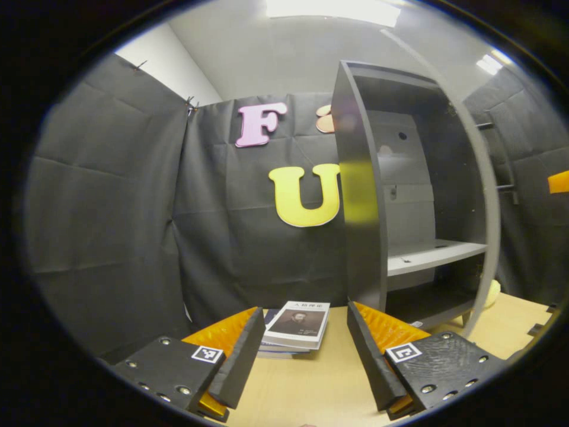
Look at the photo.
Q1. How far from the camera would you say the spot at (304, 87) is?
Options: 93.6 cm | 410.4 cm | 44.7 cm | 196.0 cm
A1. 196.0 cm

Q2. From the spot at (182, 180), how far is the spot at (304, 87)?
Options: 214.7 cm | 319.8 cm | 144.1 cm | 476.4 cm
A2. 214.7 cm

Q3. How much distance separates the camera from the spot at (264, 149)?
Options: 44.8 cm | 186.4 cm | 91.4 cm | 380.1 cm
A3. 91.4 cm

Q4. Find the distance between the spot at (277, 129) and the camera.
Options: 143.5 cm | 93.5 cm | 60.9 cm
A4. 93.5 cm

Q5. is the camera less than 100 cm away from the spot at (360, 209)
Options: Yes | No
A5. Yes

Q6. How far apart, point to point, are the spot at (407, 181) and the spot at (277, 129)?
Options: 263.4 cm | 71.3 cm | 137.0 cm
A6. 71.3 cm

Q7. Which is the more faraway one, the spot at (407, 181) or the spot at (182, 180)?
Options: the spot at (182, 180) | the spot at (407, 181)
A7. the spot at (182, 180)

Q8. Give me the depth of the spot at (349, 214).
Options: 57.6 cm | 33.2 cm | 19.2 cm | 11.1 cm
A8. 57.6 cm

